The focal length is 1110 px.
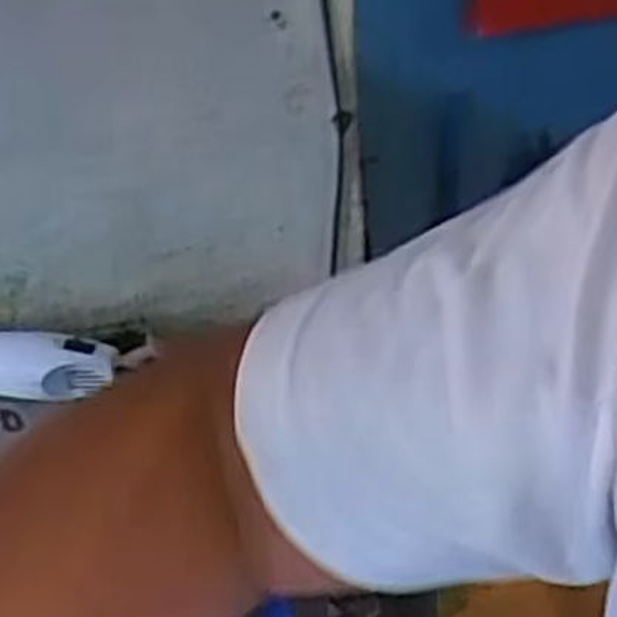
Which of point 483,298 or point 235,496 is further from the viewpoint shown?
point 235,496

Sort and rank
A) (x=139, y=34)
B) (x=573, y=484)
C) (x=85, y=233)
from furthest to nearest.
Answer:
(x=85, y=233) > (x=139, y=34) > (x=573, y=484)

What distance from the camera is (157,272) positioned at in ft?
2.779

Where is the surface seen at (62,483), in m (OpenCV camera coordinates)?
(-0.072, 0.051, 0.319)

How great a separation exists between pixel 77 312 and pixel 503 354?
0.617 metres

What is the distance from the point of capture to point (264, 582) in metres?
0.361

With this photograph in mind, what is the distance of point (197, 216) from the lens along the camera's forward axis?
2.734 feet

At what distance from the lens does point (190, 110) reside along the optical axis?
0.788 metres

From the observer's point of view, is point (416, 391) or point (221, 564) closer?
point (416, 391)

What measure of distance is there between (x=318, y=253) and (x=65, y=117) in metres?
0.221

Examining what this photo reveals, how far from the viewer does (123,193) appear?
814mm

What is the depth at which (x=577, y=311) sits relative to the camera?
0.844 ft

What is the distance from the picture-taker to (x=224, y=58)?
2.531ft

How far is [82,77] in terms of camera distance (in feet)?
2.423

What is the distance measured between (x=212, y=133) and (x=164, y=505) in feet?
1.675

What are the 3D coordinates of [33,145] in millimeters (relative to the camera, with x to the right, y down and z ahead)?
(-191, -112, 783)

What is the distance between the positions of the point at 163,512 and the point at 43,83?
468 millimetres

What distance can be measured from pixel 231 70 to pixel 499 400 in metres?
0.551

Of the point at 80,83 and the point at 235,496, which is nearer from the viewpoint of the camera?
the point at 235,496

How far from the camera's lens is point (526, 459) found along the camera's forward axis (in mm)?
267

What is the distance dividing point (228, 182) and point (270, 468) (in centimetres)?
53.6

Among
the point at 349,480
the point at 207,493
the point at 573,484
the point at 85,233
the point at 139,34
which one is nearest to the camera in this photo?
the point at 573,484

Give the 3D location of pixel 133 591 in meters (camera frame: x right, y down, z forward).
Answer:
(-0.053, 0.085, 0.328)
